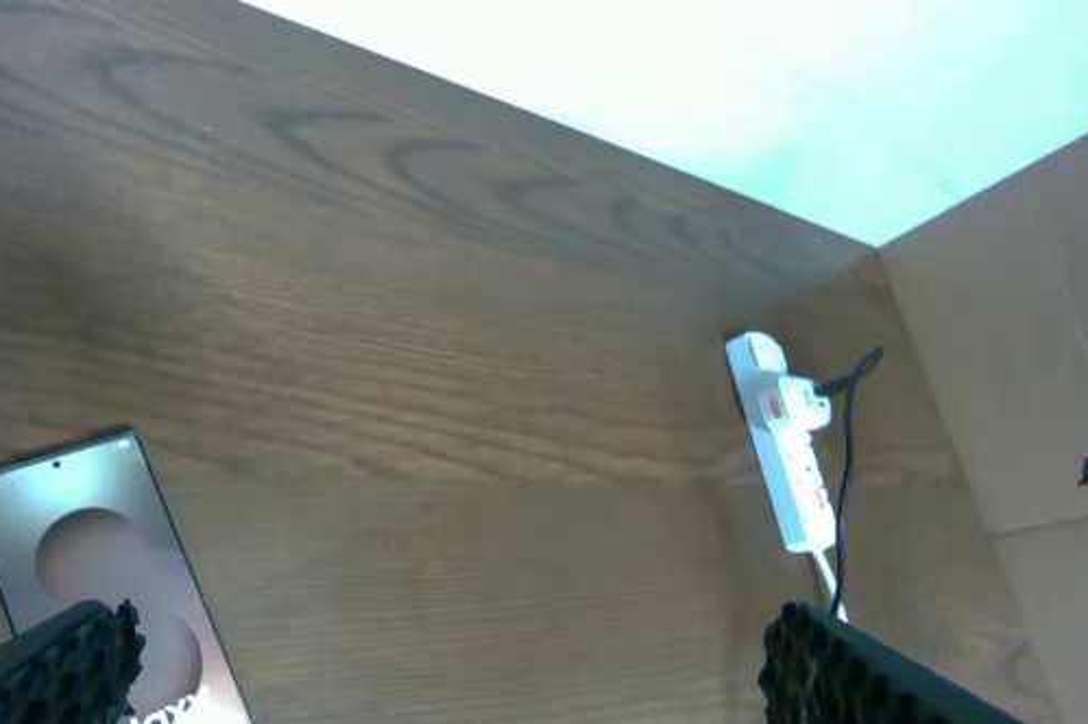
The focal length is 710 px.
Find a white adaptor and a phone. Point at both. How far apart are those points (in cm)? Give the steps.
White adaptor: at (783, 404), depth ~ 61.3 cm
Phone: at (66, 509), depth ~ 31.8 cm
Offset in the image plane ~ 46.4 cm
Depth offset = 61.3 - 31.8 = 29.5 cm
Total distance = sqrt(offset in the image plane**2 + depth offset**2) = sqrt(46.4**2 + 29.5**2) = 55.0 cm
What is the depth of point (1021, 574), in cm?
84.0
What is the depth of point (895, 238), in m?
0.991
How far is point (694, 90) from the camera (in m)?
0.665
